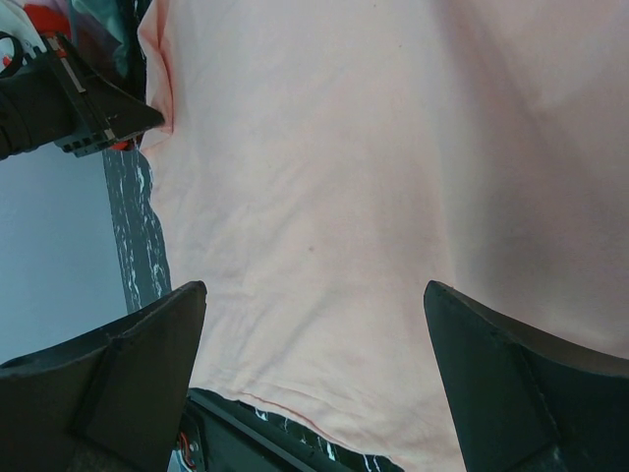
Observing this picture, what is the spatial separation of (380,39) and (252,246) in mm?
202

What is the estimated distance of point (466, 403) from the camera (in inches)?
4.32

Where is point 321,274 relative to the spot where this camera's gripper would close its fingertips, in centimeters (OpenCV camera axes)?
(0.4, 0.5, 12.5)

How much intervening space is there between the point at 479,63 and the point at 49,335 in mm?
853

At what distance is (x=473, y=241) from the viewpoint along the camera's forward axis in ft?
0.597

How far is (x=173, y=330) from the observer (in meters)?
0.116

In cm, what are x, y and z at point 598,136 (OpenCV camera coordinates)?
(10.2, -3.8, 13.8)

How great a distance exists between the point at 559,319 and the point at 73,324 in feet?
2.764

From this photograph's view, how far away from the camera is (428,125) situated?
0.192 meters

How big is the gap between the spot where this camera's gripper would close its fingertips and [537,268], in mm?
95

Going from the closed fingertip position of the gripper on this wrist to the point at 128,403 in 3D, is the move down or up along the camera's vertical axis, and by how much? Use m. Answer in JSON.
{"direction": "down", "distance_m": 0.019}

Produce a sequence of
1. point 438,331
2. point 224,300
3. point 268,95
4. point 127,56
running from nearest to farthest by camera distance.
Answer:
point 438,331 → point 268,95 → point 224,300 → point 127,56

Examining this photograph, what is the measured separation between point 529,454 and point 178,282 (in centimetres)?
49.0

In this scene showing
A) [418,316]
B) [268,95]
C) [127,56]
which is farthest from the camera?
[127,56]

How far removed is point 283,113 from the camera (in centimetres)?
28.3

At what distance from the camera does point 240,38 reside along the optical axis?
1.036 ft

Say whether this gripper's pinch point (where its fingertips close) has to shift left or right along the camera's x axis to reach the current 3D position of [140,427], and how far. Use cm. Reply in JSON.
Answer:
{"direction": "left", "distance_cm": 4.3}

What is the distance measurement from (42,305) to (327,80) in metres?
0.752

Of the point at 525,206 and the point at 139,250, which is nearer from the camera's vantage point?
the point at 525,206

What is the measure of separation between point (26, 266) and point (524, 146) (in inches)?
33.34

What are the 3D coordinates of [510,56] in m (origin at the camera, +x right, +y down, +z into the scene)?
(0.080, -0.076, 0.158)

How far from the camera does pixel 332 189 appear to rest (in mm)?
253

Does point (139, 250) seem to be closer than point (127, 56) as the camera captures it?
No

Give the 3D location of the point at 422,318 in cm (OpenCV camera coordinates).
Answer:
(5.7, 4.3, 21.1)

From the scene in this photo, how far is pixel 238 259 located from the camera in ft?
1.210

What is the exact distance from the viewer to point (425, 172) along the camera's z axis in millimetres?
197

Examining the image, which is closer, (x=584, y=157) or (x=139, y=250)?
(x=584, y=157)
